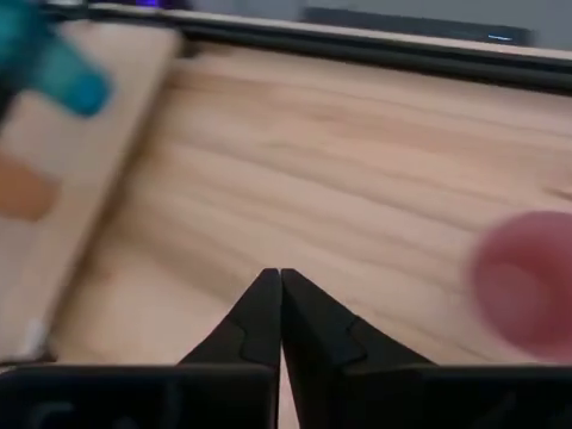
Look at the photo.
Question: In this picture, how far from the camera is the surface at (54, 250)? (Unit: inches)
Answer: 16.0

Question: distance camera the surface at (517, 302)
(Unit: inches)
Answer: 12.1

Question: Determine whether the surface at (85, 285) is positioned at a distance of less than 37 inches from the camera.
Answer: yes

